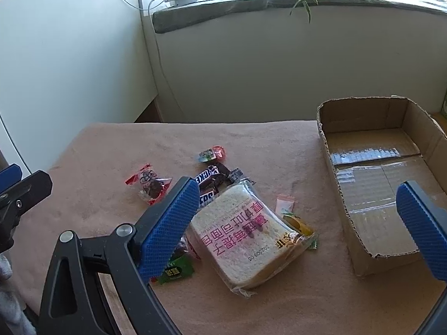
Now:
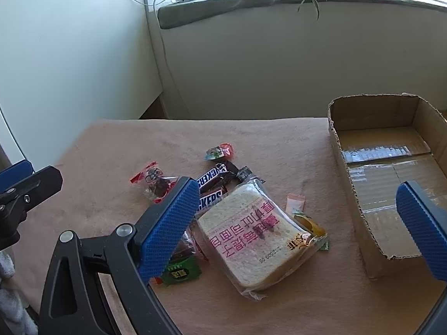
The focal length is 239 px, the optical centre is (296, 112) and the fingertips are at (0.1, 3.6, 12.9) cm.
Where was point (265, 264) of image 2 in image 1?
[255, 262]
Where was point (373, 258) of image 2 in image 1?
[360, 257]
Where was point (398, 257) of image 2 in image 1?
[382, 255]
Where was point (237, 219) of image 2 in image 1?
[228, 218]
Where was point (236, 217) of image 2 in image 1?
[227, 217]
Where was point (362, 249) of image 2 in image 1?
[350, 248]
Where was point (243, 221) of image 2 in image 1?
[233, 220]
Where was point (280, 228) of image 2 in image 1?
[268, 227]
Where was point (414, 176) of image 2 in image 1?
[404, 177]
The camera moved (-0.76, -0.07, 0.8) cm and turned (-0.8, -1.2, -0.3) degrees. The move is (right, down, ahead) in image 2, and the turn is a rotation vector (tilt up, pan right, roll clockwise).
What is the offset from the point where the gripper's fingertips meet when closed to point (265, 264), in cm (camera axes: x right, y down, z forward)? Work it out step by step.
Same point in image 1: (255, 262)
Lens distortion: too large to triangulate
Estimated depth ≈ 17.6 cm
Right of the camera ≈ -2.7 cm
Down from the camera ≈ 13.3 cm
Offset = (right, down, depth) - fingertips = (-2.7, 13.3, 17.6) - (0.1, 3.6, 12.9) = (-2.8, 9.7, 4.7) cm
Between the fingers? no
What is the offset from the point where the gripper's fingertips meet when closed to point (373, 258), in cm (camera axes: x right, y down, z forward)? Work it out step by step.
Same point in image 1: (360, 257)
Lens distortion: too large to triangulate
Estimated depth ≈ 17.3 cm
Right of the camera ≈ 6.8 cm
Down from the camera ≈ 12.8 cm
Offset = (right, down, depth) - fingertips = (6.8, 12.8, 17.3) - (0.1, 3.6, 12.9) = (6.7, 9.2, 4.4) cm
Between the fingers? no
